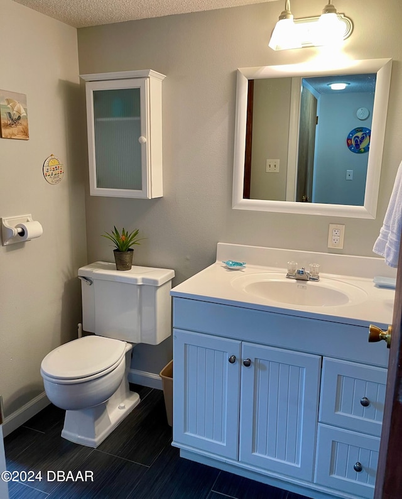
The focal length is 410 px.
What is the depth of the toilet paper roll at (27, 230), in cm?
202.0
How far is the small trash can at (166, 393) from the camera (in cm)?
212.1
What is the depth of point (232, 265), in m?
2.09
